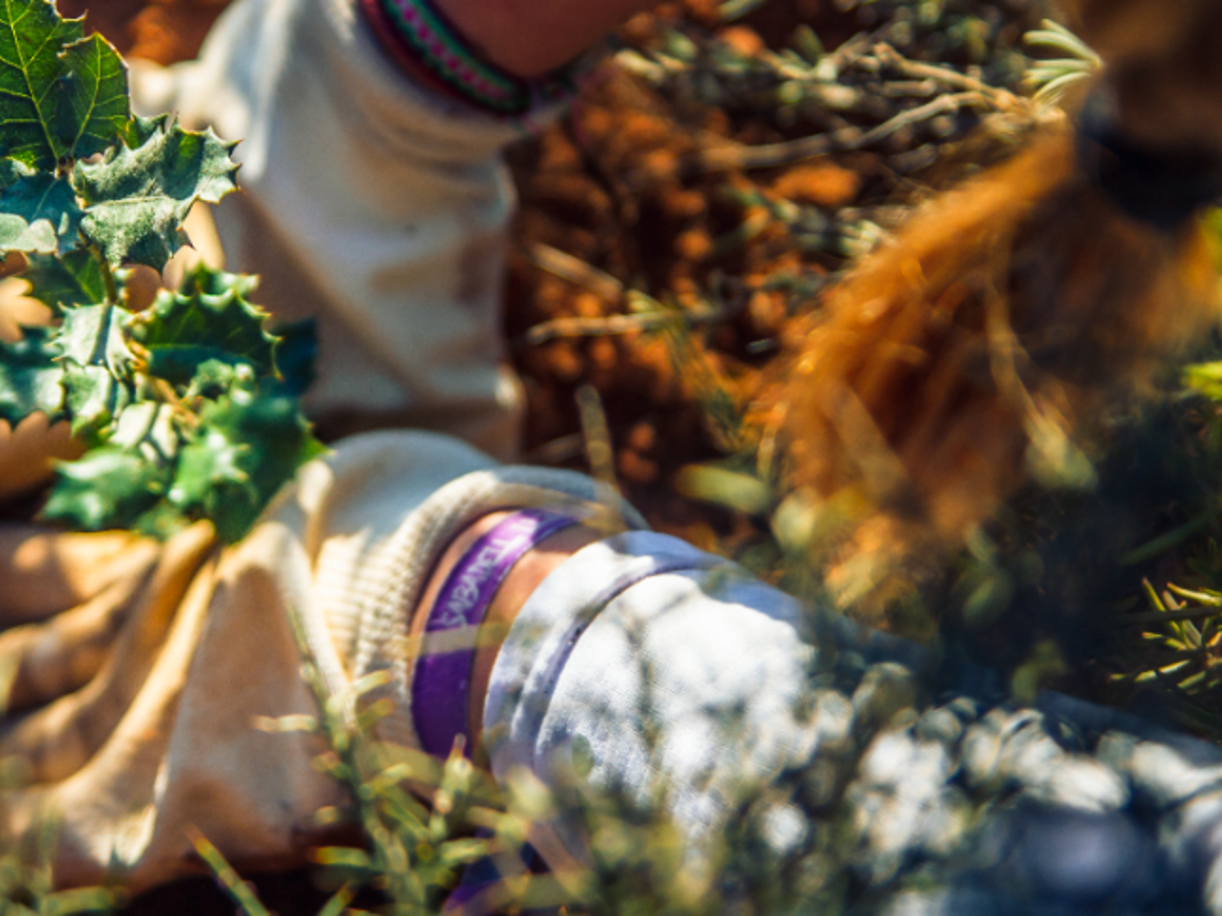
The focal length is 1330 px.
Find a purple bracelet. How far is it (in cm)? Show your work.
Location: (465, 624)
Opposite edges: (418, 737), (520, 512)
Size in the image = √((520 − 418)² + (737 − 512)²) = 247 px
Actual size ≈ 6.1 cm
Distance = focal length × actual size / size in the image = 1330 × 6.1 / 247 = 32.8 cm
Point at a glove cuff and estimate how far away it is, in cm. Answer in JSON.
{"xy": [357, 34], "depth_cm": 37.0}
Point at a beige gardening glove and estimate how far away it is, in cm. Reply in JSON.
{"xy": [180, 663], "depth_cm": 37.1}
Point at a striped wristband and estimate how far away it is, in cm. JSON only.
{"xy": [431, 25], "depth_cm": 36.3}
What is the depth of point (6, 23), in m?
0.250
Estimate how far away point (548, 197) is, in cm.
50.0
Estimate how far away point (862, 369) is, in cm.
32.7
